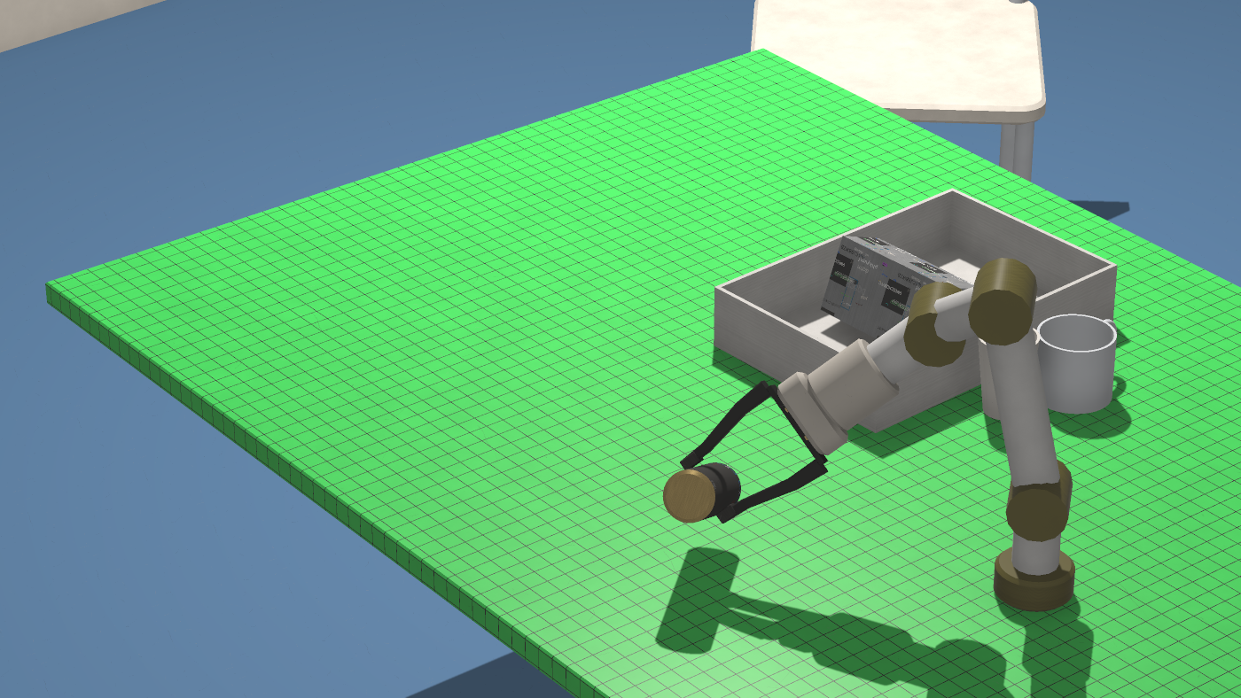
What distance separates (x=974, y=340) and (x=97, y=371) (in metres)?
1.933

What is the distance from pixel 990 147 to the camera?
6013mm

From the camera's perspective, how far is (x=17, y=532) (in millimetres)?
4914

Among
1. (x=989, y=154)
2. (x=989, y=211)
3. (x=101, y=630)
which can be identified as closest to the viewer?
(x=989, y=211)

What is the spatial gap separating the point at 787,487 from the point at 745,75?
47.79 inches

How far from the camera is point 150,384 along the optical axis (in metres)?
5.286

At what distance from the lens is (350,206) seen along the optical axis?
4.223 m

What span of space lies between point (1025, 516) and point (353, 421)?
0.788m

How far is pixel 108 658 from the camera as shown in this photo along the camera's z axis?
4636mm

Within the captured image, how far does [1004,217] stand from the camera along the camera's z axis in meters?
4.036

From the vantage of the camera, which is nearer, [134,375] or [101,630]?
[101,630]

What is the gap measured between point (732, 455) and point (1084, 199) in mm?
2262

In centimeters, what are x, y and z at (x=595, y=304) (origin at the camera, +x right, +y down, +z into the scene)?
(-2.9, -5.2, 400.3)

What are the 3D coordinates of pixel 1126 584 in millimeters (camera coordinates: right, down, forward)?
(508, 236, 3481)

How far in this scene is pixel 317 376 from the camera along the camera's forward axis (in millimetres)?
3854

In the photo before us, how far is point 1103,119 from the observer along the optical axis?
6113 mm

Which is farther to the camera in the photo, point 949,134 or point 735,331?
point 949,134

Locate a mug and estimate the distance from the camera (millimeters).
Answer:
[1077,362], 3749 millimeters
